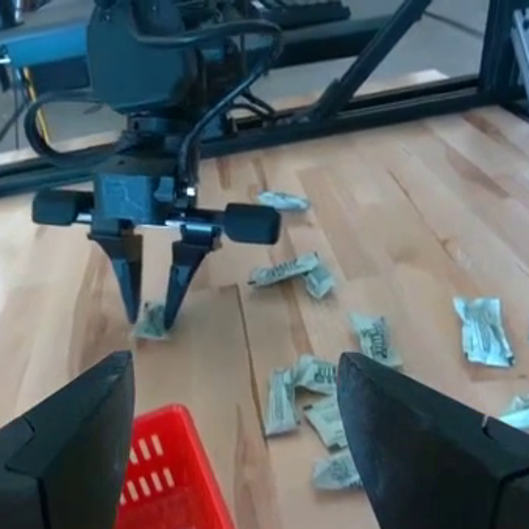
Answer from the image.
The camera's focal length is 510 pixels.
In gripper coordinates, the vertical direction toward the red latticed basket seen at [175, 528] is down.
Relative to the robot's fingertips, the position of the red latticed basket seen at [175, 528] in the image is lower.
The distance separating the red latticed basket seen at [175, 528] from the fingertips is 19.3 centimeters.
